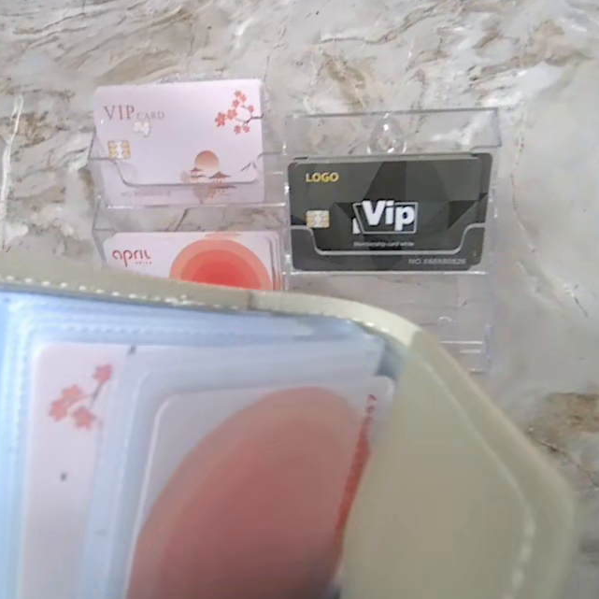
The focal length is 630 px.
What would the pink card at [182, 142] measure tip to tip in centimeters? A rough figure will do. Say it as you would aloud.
Nine centimetres.
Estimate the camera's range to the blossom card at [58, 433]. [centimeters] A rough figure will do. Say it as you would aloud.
Ten centimetres.
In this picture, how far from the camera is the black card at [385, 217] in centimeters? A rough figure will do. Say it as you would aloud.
Thirty centimetres.
